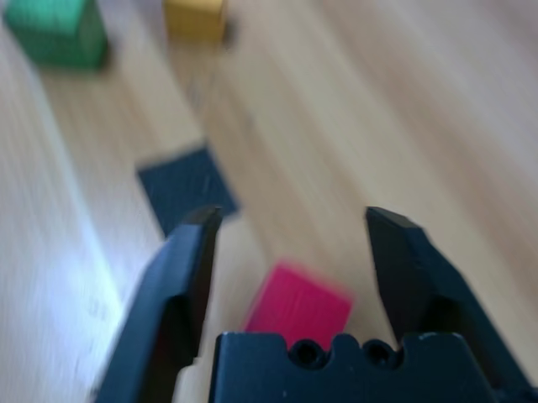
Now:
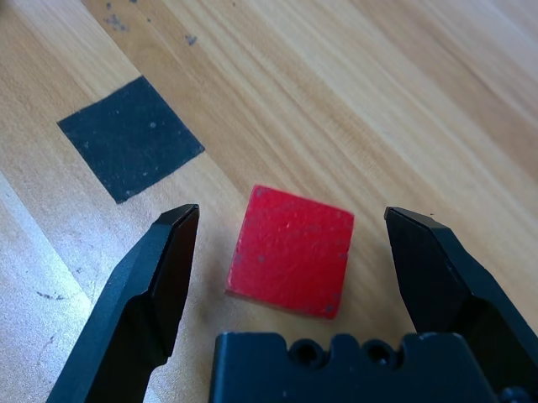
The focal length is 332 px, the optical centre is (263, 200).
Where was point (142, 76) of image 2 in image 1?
[206, 142]
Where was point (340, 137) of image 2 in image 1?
[358, 221]
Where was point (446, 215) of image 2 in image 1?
hidden
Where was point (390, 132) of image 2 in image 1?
hidden
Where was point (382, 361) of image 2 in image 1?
on the gripper
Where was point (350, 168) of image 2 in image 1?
[362, 249]
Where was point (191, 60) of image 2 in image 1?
[247, 136]
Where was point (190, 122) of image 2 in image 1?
[236, 186]
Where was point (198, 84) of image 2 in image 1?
[249, 156]
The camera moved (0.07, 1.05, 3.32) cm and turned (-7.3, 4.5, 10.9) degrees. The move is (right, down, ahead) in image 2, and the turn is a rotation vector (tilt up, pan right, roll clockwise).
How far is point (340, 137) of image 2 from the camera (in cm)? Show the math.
Match in image 1: (358, 221)
Lens distortion: small
Without the rotation = (358, 221) rotated by (7.3, -4.5, -10.9) degrees = (329, 163)
Disparity in y = 163 - 137 = 26 px
Pixels from centre = 163 - 200 = -37 px
Depth = (focal length * move down - pixels from centre * move ahead) / disparity = (332 * 1.05 - (-37) * 3.32) / 26 = (348.6 - (-122.84)) / 26 = 471.44 / 26 = 18.1 cm
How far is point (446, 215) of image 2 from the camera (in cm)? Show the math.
Match in image 1: hidden, so can't triangulate
Depth by eye: about 16.5 cm
